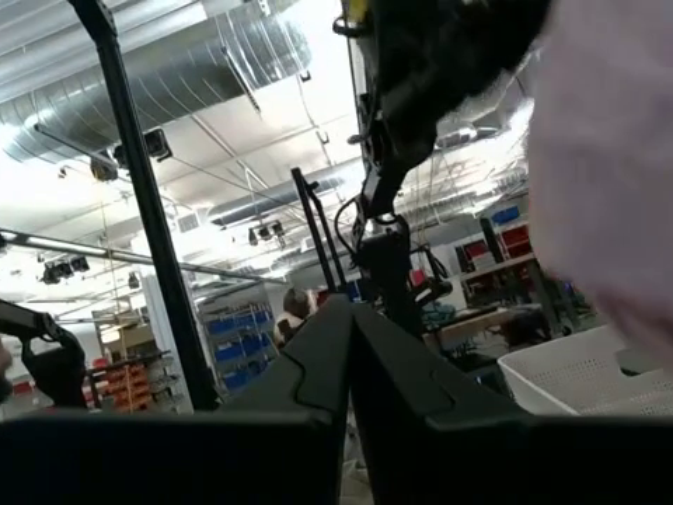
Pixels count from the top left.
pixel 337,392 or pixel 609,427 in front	pixel 609,427
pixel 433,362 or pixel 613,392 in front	pixel 433,362
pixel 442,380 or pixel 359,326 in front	pixel 442,380
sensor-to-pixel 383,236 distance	72.0 centimeters
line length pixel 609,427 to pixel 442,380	3.2 centimeters
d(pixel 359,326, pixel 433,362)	1.9 centimeters
